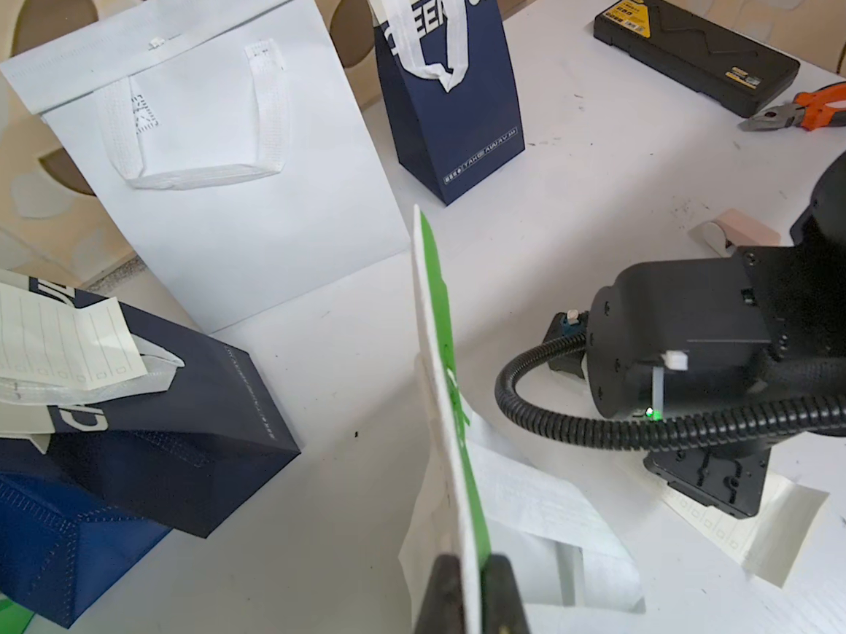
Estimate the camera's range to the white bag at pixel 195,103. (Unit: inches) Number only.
15.9

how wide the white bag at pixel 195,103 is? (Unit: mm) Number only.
224

